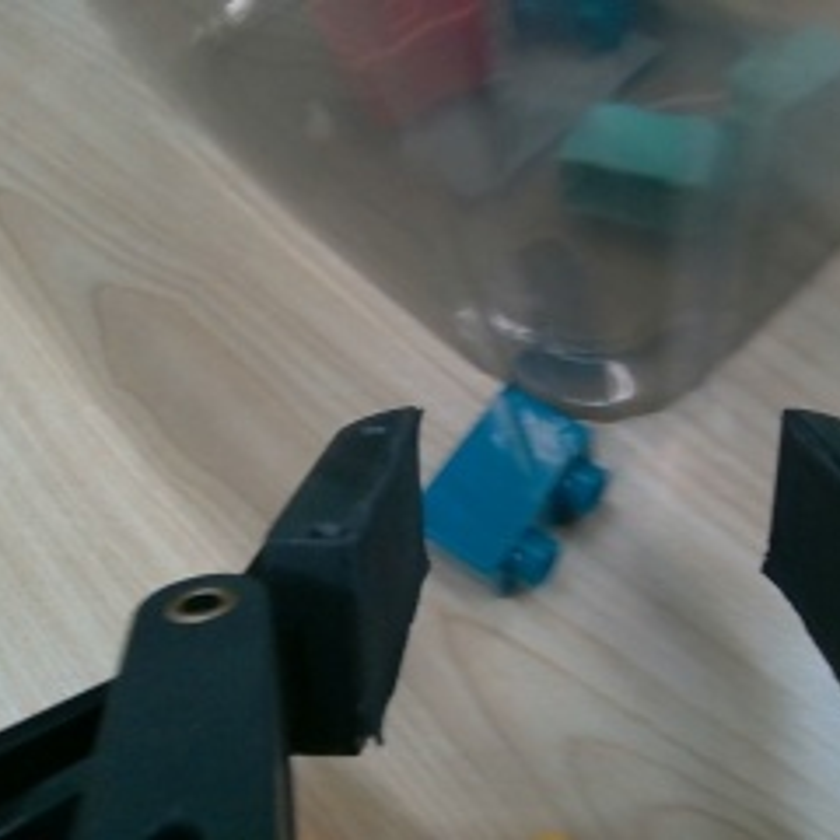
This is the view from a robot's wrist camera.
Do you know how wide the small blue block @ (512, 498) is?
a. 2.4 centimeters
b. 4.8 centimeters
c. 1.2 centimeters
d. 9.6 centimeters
a
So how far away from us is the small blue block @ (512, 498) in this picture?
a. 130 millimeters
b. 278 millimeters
a
